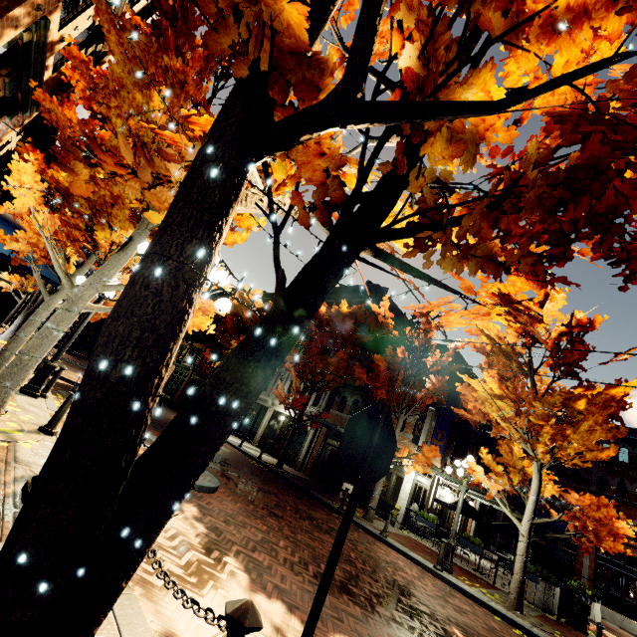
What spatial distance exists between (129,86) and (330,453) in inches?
771

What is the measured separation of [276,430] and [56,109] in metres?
21.2

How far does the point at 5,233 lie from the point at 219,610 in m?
12.4

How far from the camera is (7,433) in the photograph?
480 centimetres

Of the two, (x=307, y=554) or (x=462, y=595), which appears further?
(x=462, y=595)

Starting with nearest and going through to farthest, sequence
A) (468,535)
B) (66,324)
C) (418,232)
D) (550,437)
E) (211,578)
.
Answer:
(418,232) < (211,578) < (66,324) < (550,437) < (468,535)

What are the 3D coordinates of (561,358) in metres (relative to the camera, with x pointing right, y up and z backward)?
(7.77, -1.29, -10.16)

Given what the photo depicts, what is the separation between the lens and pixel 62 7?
6766 millimetres

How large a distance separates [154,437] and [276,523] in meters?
5.50

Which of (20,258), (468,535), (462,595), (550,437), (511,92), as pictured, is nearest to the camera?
(511,92)

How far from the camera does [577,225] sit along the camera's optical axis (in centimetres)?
180

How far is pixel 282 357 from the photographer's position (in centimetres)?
155

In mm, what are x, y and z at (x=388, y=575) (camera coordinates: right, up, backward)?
(1614, -5917, -7324)

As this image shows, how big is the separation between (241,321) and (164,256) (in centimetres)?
2446

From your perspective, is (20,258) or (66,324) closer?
(66,324)

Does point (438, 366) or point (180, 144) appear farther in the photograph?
point (438, 366)

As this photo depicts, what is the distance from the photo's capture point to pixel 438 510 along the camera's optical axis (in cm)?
1833

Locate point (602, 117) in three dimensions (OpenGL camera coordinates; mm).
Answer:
(1141, 806, -1279)

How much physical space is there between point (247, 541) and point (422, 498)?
15180 mm

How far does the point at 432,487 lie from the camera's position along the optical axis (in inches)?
694

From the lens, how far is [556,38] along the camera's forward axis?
1.36m

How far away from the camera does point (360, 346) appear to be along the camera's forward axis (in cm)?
2302

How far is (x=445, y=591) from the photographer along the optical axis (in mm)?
8305
